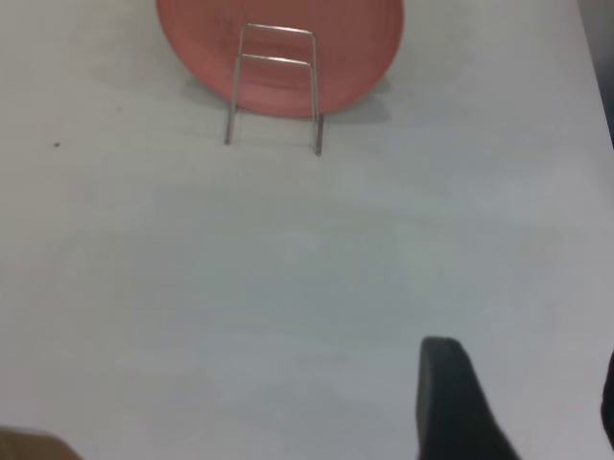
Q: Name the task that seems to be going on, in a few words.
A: Placing a plate in a rack
Q: Depth to the table near (289,287), please. (in millimetres)
A: 466 mm
Q: Which is further off, the plate rack near (278,59) or the spot at (443,333)?
A: the plate rack near (278,59)
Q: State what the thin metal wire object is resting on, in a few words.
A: A pale tabletop
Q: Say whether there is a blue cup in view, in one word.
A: No
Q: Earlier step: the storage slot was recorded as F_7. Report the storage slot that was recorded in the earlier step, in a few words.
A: F_7
Q: In this picture, how far from the camera is the spot at (26,181)? (in millimetres)
A: 502 mm
Q: Can you tell how far the spot at (176,172) is from the camera? (in millimetres)
A: 517 mm
